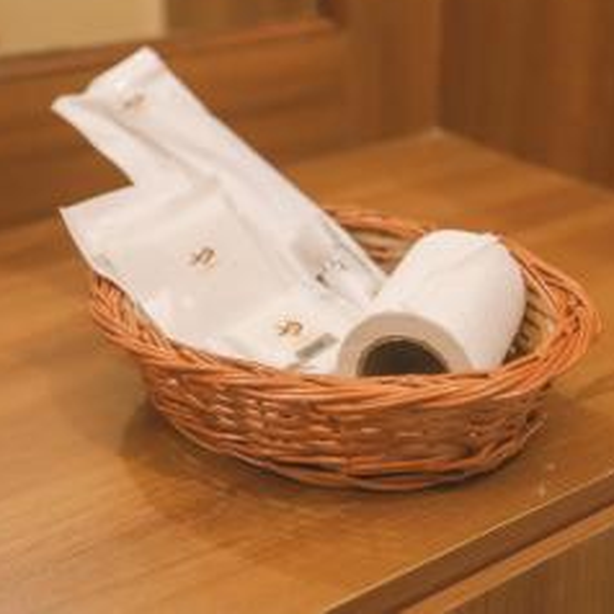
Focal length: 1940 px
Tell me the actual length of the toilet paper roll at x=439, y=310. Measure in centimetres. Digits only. 10.4
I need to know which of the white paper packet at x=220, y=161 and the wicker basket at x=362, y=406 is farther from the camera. white paper packet
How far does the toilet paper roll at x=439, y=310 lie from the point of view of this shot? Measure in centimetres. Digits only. 95.4
